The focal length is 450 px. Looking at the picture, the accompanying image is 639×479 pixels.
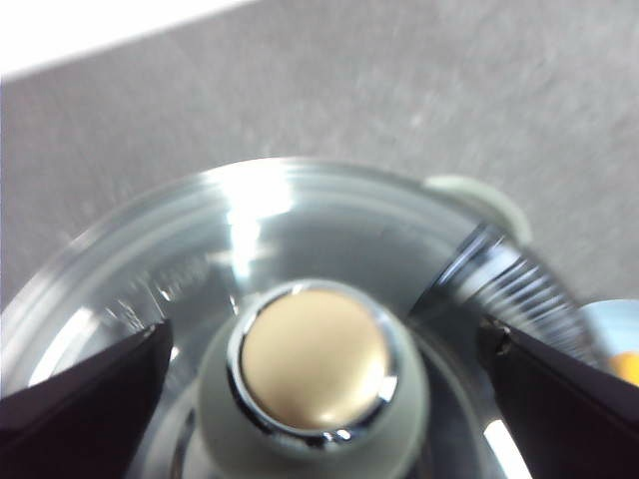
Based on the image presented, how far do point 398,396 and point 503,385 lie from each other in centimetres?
3.2

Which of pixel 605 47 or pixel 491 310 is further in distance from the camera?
pixel 605 47

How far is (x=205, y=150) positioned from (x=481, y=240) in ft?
0.963

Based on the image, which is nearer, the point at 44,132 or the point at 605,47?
the point at 44,132

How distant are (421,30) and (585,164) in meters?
0.254

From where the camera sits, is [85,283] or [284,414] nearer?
[284,414]

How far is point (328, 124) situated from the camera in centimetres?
45.4

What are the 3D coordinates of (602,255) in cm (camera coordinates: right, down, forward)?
(22.6, 1.3, 37.4)

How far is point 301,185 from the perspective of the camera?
0.232 metres

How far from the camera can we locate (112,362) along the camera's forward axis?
101 millimetres

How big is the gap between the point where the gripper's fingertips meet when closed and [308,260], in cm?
10.8

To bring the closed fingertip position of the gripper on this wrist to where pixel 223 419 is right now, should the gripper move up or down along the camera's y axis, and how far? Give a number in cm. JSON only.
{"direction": "down", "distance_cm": 2.6}

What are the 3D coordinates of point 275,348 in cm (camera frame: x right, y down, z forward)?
(-1.4, 2.9, 12.2)

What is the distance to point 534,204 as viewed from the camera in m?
0.404

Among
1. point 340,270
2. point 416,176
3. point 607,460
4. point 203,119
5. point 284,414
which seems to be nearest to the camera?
point 607,460

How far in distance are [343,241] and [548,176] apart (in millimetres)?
277

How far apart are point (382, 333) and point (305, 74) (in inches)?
16.78

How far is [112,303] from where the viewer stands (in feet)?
0.649

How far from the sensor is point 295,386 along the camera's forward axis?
0.384 feet

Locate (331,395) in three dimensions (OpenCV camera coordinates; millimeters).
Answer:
(1, 40, 116)

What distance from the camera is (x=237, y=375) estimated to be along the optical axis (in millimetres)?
120

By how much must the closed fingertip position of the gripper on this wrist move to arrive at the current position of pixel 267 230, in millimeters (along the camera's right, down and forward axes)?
(-30, -32, 98)

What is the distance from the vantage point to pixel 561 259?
1.218ft

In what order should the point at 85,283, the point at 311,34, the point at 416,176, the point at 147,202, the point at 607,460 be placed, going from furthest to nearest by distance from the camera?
the point at 311,34 > the point at 416,176 > the point at 147,202 > the point at 85,283 > the point at 607,460

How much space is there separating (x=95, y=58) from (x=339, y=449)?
0.529 metres

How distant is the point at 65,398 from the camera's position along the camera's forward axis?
0.282 ft

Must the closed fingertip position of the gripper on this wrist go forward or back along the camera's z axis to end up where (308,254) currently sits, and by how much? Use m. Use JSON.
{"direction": "forward", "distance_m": 0.106}
